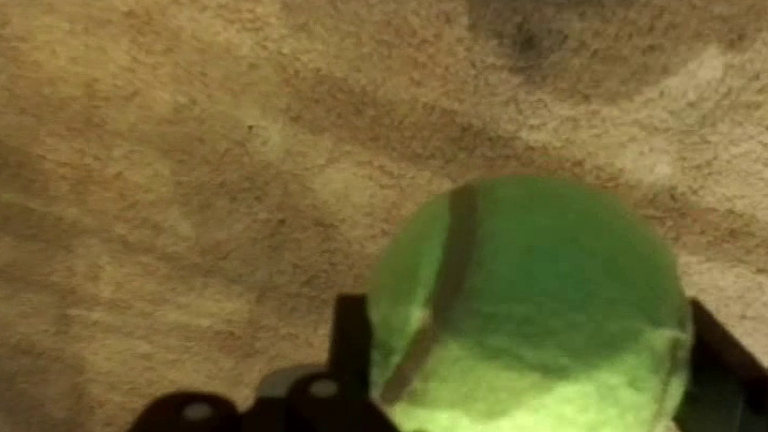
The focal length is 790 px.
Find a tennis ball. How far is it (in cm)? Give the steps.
Location: (543, 269)
Edge pixels: (396, 233), (666, 428)
Size in the image = sqrt((666 - 396)^2 + (428 - 233)^2) = 333 px
Actual size ≈ 5.9 cm
Distance = focal length * actual size / size in the image = 790 * 5.9 / 333 = 14.0 cm
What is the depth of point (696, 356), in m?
0.14
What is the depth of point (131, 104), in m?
0.26
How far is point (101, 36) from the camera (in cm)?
24.2
